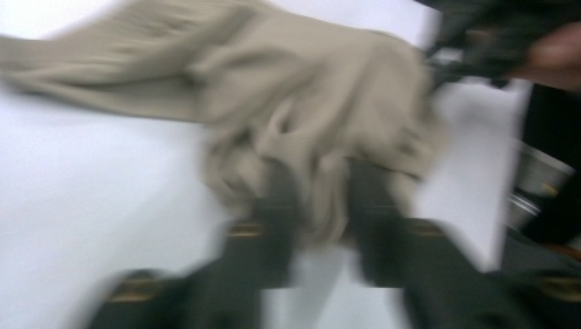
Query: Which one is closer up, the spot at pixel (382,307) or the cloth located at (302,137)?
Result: cloth located at (302,137)
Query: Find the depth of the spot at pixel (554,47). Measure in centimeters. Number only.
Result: 21.6
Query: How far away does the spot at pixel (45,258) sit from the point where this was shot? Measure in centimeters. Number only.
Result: 14.6
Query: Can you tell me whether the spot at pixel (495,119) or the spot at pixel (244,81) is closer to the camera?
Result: spot at pixel (244,81)
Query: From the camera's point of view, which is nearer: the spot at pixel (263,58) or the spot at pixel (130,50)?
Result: spot at pixel (263,58)
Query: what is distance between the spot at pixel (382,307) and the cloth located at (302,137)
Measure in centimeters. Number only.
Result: 10.8
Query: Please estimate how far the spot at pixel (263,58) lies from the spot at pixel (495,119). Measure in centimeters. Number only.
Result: 27.3
